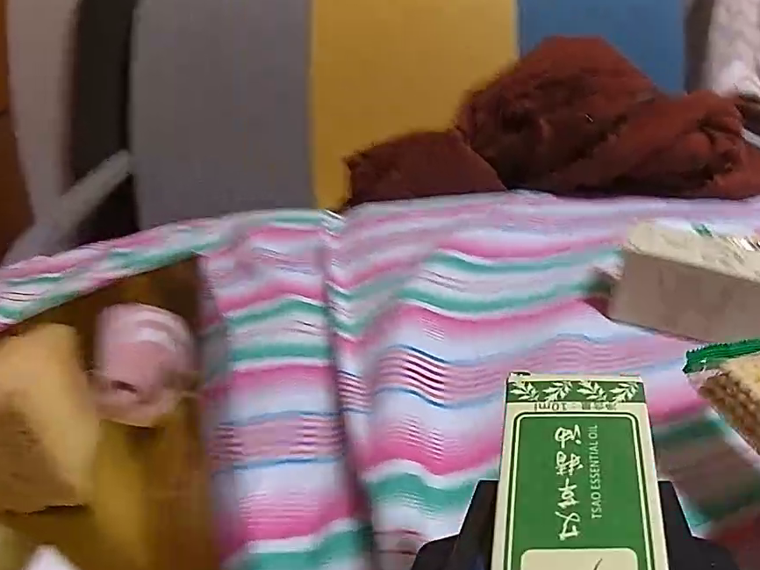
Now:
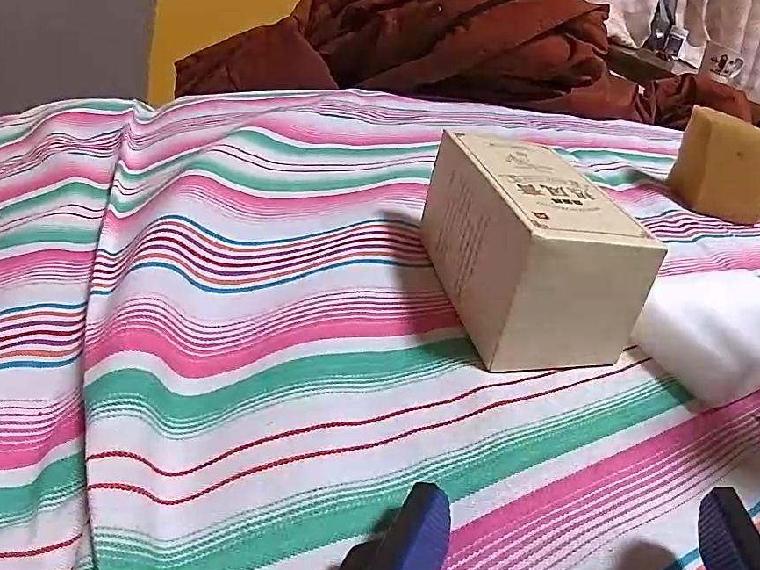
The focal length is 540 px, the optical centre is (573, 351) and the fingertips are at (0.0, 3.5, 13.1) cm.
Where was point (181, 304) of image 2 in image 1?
[424, 420]
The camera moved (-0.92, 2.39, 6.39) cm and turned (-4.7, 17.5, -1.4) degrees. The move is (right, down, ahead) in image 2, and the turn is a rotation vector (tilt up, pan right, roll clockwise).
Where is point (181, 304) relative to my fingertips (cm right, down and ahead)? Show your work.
Match in image 1: (424, 420)
Lens distortion: too large to triangulate
Estimated depth ≈ 13.2 cm
Right of the camera ≈ -11.9 cm
Down from the camera ≈ -1.4 cm
From the fingertips = (right, down, depth) - fingertips = (-11.9, -1.4, 13.2) - (0.0, 3.5, 13.1) = (-11.9, -4.9, 0.1) cm
Would closing now pinch that exact spot? no
